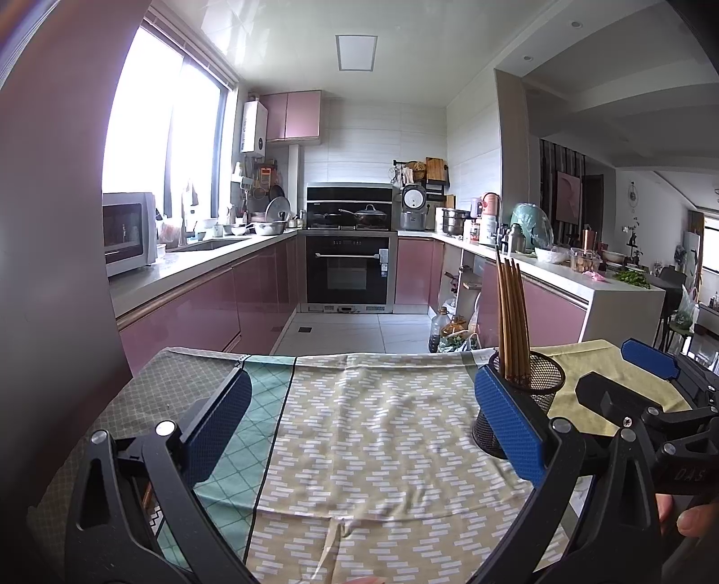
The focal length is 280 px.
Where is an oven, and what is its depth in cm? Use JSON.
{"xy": [350, 268], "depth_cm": 253.7}
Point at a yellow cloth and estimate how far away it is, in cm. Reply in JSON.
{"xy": [578, 360], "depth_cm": 40.6}
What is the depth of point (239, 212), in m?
2.189
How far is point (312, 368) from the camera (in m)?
0.408
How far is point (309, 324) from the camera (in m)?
2.385
